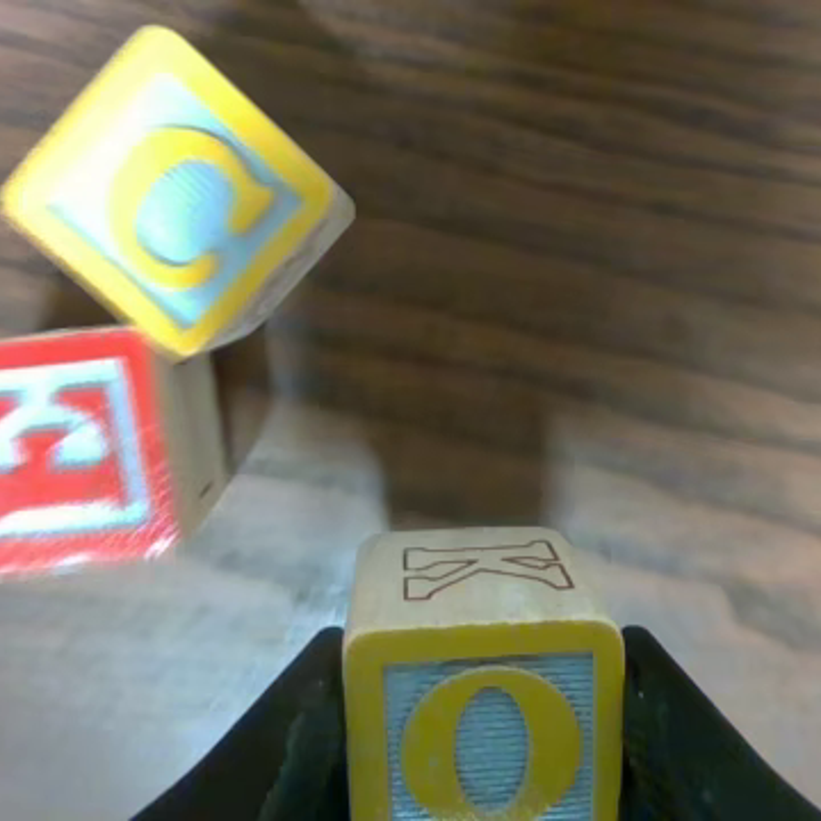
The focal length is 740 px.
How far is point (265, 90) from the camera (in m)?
0.12
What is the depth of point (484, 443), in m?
0.13
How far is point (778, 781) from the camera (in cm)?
6.1
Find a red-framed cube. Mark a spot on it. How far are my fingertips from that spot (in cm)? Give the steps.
Where the fingertips would meet: at (463, 673), depth: about 9.5 cm
Red-framed cube: at (71, 432), depth: about 9.4 cm
Ahead = object depth - fingertip depth = 9.4 - 9.5 = -0.1 cm
Right of the fingertips: about -5.0 cm
Down from the fingertips: about -3.1 cm
Total distance = sqrt(ahead^2 + right^2 + down^2) = sqrt((-0.1)^2 + (-5.0)^2 + (-3.1)^2) = 5.9 cm
